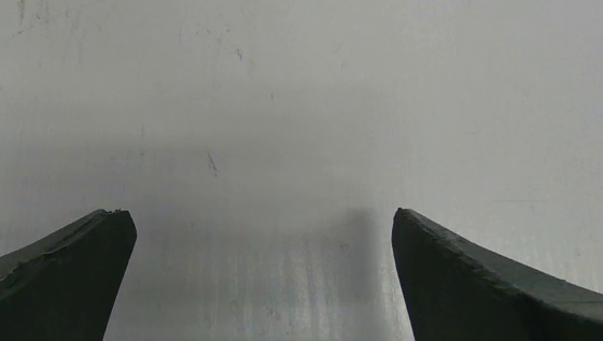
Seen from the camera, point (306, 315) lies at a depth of 6.3 inches.
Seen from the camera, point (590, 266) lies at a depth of 7.0 inches.
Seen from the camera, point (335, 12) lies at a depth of 7.6 inches.
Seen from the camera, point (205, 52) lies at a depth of 7.1 inches.
